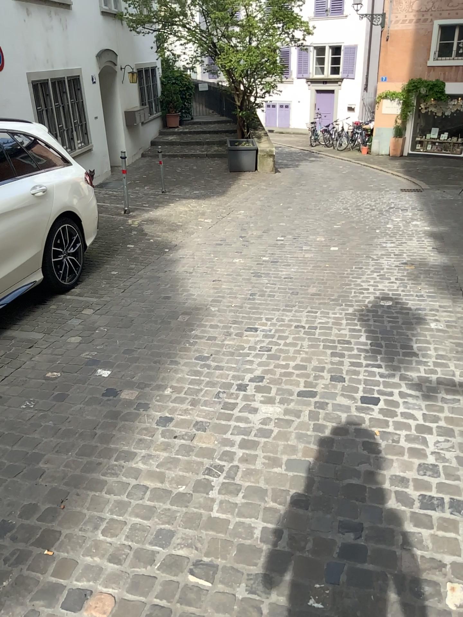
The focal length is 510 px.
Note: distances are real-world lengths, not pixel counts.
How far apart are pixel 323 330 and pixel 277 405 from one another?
40.0 inches

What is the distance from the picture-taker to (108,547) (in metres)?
1.89

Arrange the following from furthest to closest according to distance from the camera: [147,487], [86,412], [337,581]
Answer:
[86,412]
[147,487]
[337,581]

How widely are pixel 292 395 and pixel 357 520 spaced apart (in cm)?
94

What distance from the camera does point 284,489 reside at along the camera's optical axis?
2.16 metres

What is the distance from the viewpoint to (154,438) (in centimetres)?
252

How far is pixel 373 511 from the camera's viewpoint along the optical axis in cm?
202

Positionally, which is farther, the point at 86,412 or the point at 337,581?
the point at 86,412

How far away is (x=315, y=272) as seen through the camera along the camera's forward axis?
4.86 metres

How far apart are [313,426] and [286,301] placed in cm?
173

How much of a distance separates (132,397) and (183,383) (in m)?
0.31

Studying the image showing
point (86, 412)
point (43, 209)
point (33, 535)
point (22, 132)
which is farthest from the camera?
point (22, 132)

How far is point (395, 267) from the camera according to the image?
194 inches

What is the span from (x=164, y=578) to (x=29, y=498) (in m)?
0.74

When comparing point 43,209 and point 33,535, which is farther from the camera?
point 43,209

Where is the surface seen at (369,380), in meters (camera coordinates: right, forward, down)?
(0.80, 2.95, 0.46)

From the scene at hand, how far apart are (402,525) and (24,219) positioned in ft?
10.5

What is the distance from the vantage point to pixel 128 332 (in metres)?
3.70

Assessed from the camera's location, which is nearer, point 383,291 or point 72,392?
point 72,392

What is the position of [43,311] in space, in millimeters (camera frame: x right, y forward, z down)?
(-1497, 4094, 73)

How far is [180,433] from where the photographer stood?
2.55 m

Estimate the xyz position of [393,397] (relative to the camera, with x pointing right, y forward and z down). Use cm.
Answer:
(88, 278, 52)

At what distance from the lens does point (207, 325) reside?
3781mm
